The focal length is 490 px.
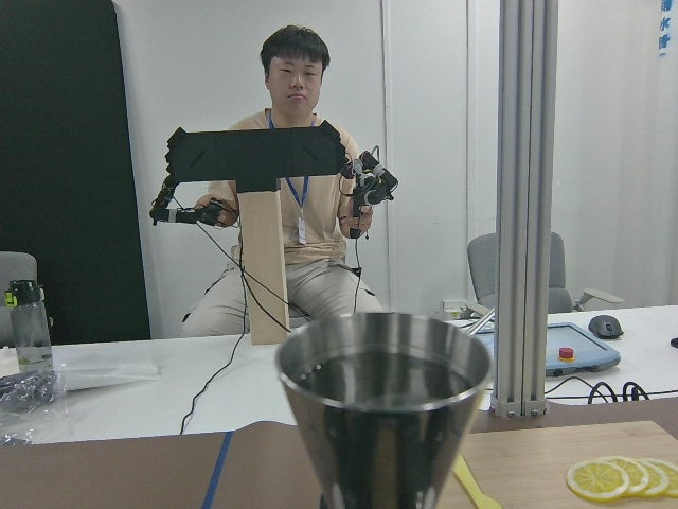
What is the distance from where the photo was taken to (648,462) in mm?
520

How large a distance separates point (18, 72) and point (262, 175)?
1.738 m

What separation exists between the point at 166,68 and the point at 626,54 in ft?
7.621

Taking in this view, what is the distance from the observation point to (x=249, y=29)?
2.377 m

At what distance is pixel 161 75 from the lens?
2.372 meters

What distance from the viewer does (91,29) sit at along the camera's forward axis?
2.222 metres

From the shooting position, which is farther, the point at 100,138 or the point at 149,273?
the point at 149,273

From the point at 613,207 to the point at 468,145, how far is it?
88.4 centimetres

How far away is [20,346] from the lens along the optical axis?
3.532 feet

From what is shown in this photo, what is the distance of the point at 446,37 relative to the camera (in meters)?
2.450

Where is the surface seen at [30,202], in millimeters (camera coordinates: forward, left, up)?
(2309, 1454, 260)

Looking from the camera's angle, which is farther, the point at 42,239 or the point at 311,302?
the point at 42,239

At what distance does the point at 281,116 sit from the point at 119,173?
3.508 ft

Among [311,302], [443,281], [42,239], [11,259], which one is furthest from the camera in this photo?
[443,281]

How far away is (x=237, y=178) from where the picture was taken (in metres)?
1.207

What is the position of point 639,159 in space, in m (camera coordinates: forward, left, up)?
(2.535, -1.546, 0.504)

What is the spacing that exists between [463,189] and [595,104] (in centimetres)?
81.7

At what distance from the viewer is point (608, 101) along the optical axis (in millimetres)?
2569

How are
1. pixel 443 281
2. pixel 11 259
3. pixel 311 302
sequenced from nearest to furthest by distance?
pixel 311 302 → pixel 11 259 → pixel 443 281

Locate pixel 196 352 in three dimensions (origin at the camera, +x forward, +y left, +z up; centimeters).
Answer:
(124.8, 36.2, -24.1)

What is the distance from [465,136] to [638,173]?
919 millimetres

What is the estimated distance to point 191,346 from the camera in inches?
50.87
